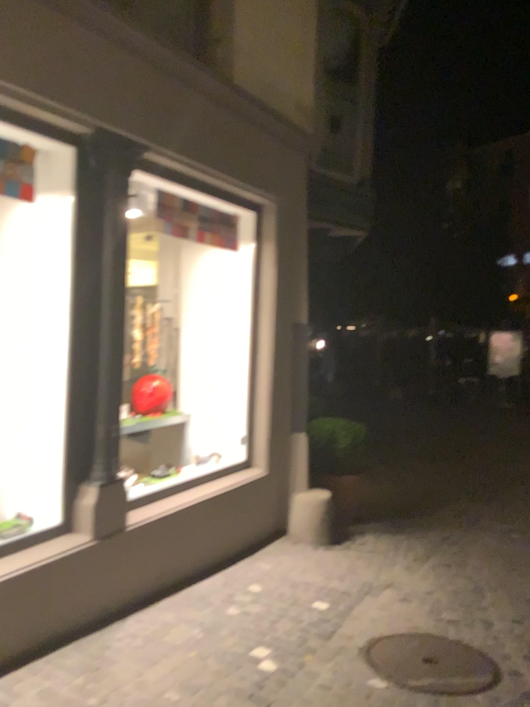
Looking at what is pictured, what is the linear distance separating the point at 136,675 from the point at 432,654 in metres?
1.62

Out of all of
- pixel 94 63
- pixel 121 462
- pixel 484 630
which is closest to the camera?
pixel 94 63

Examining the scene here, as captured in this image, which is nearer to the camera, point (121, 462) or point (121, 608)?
point (121, 608)

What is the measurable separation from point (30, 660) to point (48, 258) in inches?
83.5

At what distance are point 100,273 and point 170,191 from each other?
977mm

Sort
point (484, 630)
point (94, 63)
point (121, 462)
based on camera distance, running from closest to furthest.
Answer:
point (94, 63) → point (484, 630) → point (121, 462)

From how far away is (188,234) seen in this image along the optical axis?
189 inches

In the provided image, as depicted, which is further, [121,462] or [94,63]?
[121,462]

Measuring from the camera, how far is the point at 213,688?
3.12 meters

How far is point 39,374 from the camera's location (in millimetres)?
3604

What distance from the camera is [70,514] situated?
366 centimetres

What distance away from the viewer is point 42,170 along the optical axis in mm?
3557

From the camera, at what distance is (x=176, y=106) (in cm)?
417

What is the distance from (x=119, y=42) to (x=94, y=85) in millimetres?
334

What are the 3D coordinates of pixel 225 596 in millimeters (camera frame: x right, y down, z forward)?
(-266, 1635, 4320)

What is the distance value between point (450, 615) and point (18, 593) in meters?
2.66

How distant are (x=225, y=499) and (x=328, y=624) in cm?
135

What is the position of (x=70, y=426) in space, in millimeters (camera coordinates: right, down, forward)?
(-1105, 412, 3643)

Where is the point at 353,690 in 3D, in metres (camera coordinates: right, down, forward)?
(0.43, 1.66, 3.16)

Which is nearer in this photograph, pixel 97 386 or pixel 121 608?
pixel 97 386

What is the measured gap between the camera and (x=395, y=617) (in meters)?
4.10

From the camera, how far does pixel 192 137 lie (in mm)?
4330

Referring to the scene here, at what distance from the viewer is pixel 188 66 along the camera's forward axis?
174 inches
